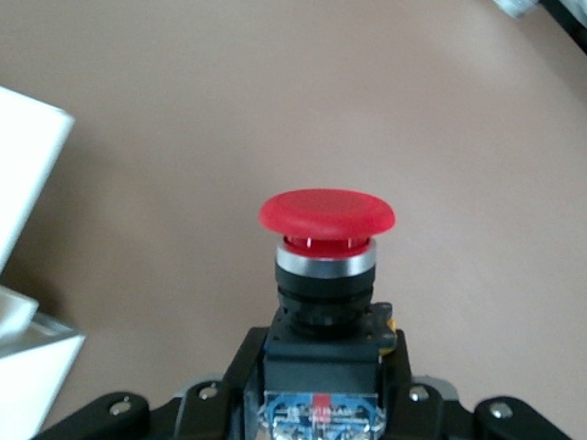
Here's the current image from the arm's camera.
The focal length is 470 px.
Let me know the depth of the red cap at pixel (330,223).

131mm.

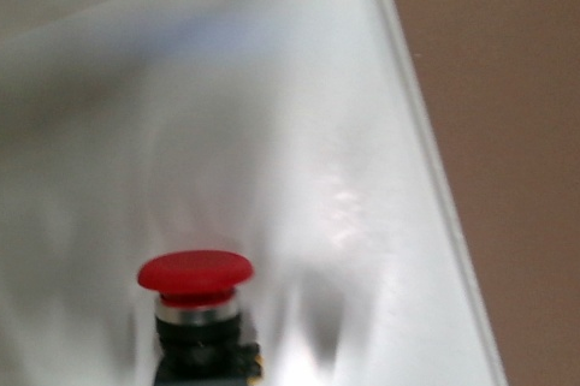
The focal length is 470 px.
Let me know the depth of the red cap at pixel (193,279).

162mm.

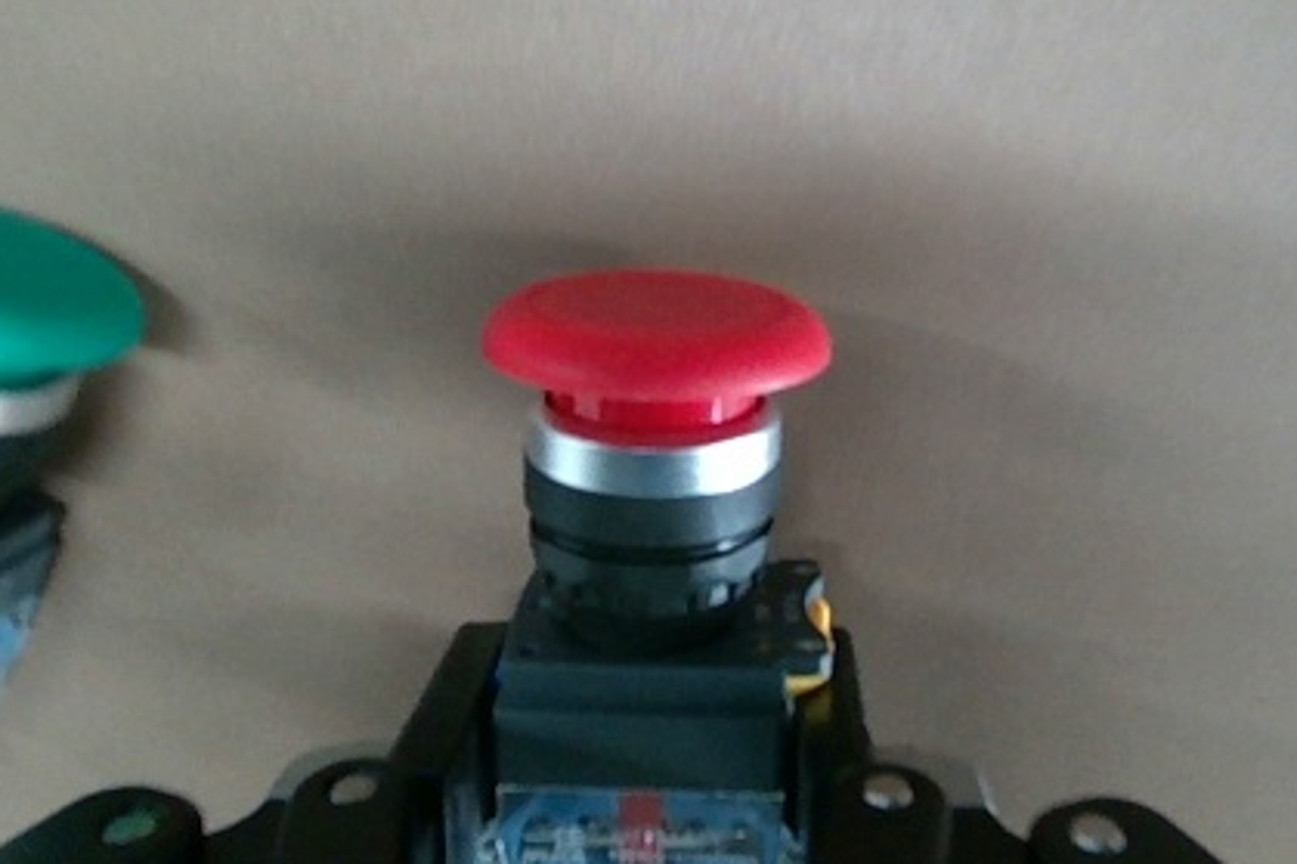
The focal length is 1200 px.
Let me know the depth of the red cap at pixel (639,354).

132mm.

